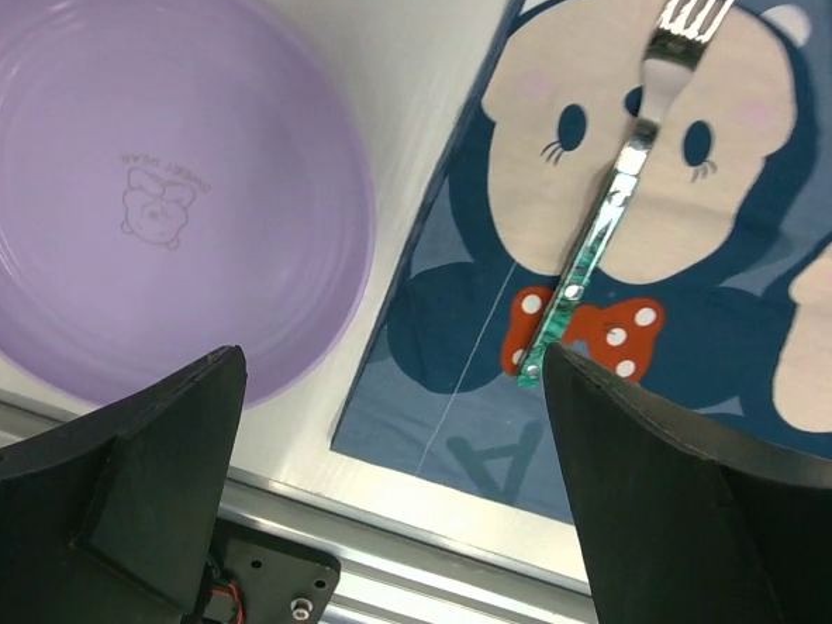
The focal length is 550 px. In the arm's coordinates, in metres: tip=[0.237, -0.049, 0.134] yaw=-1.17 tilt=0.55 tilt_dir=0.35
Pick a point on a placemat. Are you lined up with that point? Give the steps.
Placemat: pixel (708, 306)
Spot straight below the gripper: (387, 250)
Offset right in the picture ≈ 0.156 m
Offset up in the picture ≈ -0.029 m
Picture right, in the arm's axes = (cos(yaw), sin(yaw)) = (cos(-1.17), sin(-1.17)) = (0.390, -0.921)
Picture up, in the arm's axes = (-sin(yaw), cos(yaw)) = (0.921, 0.390)
Move = offset right × picture right + offset up × picture up = 0.156 × (0.390, -0.921) + (-0.029) × (0.921, 0.390) = (0.034, -0.155) m
Goal = tip + move = (0.237, -0.049) + (0.034, -0.155) = (0.271, -0.204) m
Distance to move = √(0.034² + (-0.155)²) = 0.159 m
Lined up (within 0.02 m)? 0.159 ≥ 0.02, so no
